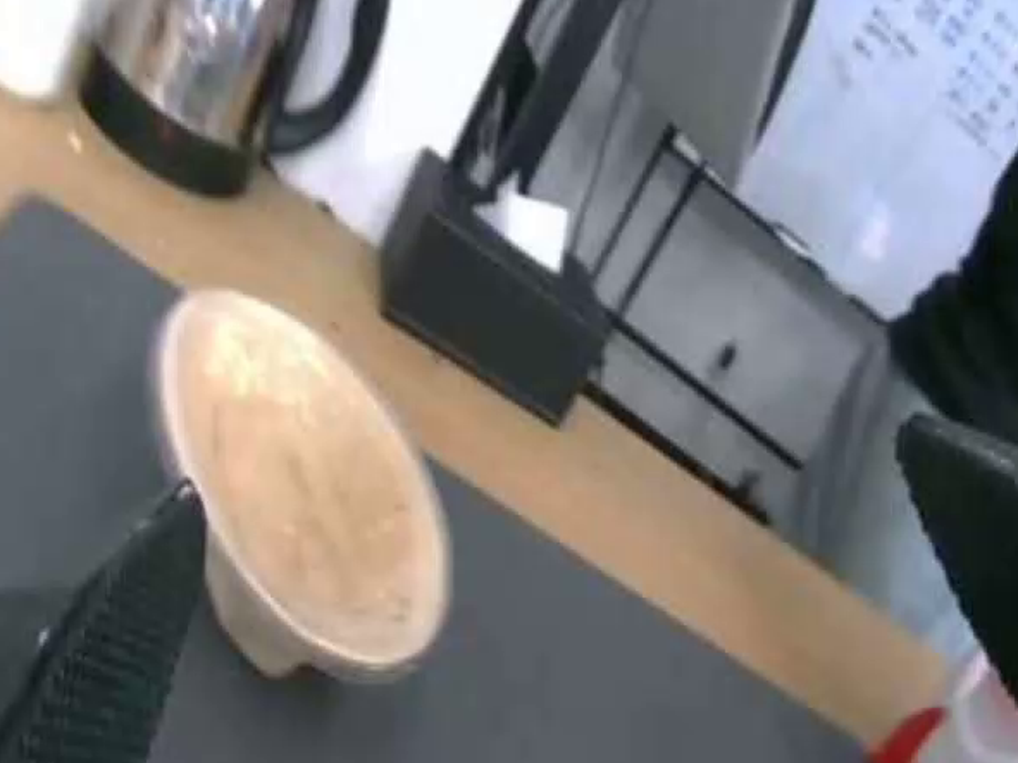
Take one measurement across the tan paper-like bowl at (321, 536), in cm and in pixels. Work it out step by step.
Actual size ~ 20.3 cm
Endpoints: (245, 296), (367, 680)
Apparent size = sqrt((367 - 245)**2 + (680 - 296)**2) = 403 px
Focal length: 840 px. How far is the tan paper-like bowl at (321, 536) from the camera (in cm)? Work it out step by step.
Distance = focal length * actual size / apparent size = 840 * 20.3 / 403 = 42.3 cm
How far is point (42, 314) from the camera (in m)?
0.472
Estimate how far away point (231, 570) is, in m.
0.336
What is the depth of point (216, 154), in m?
0.676
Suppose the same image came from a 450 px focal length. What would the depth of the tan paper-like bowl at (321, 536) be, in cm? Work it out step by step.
Distance = focal length * actual size / apparent size = 450 * 20.3 / 403 = 22.7 cm
